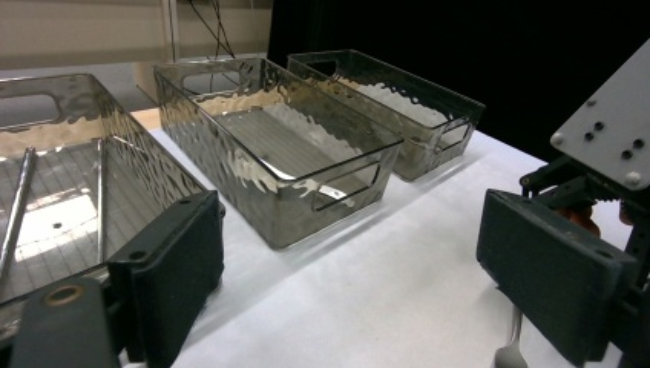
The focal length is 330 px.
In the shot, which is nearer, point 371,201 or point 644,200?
point 644,200

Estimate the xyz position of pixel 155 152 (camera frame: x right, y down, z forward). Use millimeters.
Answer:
(-136, -26, 266)

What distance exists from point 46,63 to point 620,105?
1646mm

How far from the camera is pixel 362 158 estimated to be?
0.970ft

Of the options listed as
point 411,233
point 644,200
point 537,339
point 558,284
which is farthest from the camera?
point 411,233

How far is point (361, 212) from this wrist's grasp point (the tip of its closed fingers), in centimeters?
24.1

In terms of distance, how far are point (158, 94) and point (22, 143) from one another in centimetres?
13.9

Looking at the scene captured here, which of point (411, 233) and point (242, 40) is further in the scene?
point (242, 40)

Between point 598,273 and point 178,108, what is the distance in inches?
14.67

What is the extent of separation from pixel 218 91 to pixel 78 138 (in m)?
0.17

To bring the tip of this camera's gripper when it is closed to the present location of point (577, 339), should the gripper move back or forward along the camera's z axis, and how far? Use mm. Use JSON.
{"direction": "back", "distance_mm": 48}

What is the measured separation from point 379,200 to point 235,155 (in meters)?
0.17

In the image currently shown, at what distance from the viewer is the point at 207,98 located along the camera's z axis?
0.45m

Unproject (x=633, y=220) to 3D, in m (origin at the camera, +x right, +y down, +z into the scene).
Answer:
(0.191, 0.022, 0.204)

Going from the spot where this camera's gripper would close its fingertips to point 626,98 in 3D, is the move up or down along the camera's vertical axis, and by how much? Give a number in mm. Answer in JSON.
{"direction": "up", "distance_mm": 54}

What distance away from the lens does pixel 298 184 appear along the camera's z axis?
0.829ft

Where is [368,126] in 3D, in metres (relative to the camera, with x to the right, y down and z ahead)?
(0.048, -0.063, 0.364)

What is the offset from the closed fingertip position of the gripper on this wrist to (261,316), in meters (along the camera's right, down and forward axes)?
(-0.055, 0.087, 0.124)

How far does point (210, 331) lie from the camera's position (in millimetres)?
222

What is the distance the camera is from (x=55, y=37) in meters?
1.20

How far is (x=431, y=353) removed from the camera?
23.6 cm

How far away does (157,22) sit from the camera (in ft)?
4.39

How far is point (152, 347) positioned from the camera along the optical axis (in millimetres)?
69

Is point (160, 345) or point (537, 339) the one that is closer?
point (160, 345)

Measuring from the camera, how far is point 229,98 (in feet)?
1.55

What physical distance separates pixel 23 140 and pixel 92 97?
7.6 centimetres

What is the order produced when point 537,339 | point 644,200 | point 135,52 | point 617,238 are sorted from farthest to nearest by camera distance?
1. point 135,52
2. point 617,238
3. point 537,339
4. point 644,200
